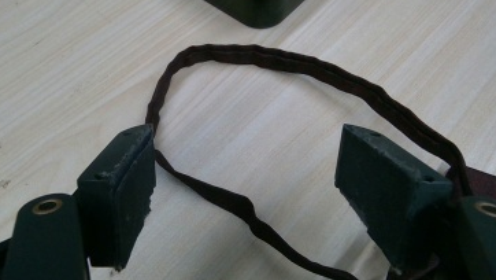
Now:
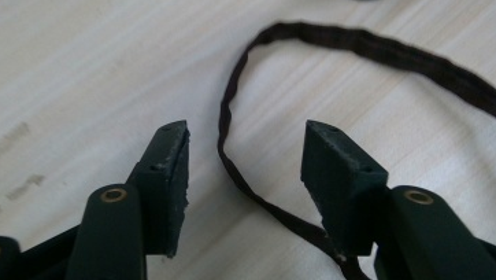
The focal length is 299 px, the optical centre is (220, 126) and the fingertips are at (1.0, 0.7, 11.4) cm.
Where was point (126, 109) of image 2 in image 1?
[80, 123]
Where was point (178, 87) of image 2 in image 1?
[120, 103]
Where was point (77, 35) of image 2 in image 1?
[45, 74]
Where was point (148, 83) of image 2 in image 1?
[98, 102]
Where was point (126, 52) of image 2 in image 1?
[82, 82]
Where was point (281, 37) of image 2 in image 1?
[200, 60]
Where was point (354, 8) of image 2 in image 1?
[254, 35]
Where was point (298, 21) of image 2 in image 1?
[205, 44]
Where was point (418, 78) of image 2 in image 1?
[305, 78]
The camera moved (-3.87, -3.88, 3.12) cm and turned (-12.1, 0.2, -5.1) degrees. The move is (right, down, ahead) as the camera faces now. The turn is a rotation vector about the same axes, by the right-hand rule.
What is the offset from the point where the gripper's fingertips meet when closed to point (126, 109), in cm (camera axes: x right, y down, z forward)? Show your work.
In image 1: (80, 123)
Lens distortion: small
Without the rotation = (80, 123) rotated by (12.1, -0.2, 5.1) degrees = (78, 46)
Shift in y = 46 − 109 = -63 px
Pixels from centre = 46 − 126 = -80 px
Depth = (focal length × move down − pixels from centre × move ahead) / shift = (299 × (-3.88) − (-80) × 3.12) / (-63) = (-1160.12 − (-249.6)) / (-63) = -910.52 / (-63) = 14.5 cm
Right of the camera = (x − centre x) × depth / focal length = (126 − 220) × 14.5 / 299 = -4.6 cm
Down from the camera = (y − centre y) × depth / focal length = (109 − 126) × 14.5 / 299 = -0.8 cm
Offset = (right, down, depth) − fingertips = (-4.6, -0.8, 14.5) − (1.0, 0.7, 11.4) = (-5.6, -1.5, 3.1) cm
Is that point where the fingertips would close? no
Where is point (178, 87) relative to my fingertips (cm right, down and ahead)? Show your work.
In image 1: (120, 103)
Lens distortion: small
Without the rotation = (120, 103) rotated by (12.1, -0.2, 5.1) degrees = (120, 28)
Shift in y = 28 − 87 = -59 px
Pixels from centre = 28 − 126 = -98 px
Depth = (focal length × move down − pixels from centre × move ahead) / shift = (299 × (-3.88) − (-98) × 3.12) / (-59) = (-1160.12 − (-305.76)) / (-59) = -854.36 / (-59) = 14.5 cm
Right of the camera = (x − centre x) × depth / focal length = (178 − 220) × 14.5 / 299 = -2.0 cm
Down from the camera = (y − centre y) × depth / focal length = (87 − 126) × 14.5 / 299 = -1.9 cm
Offset = (right, down, depth) − fingertips = (-2.0, -1.9, 14.5) − (1.0, 0.7, 11.4) = (-3.0, -2.6, 3.1) cm
Is that point where the fingertips would close? no
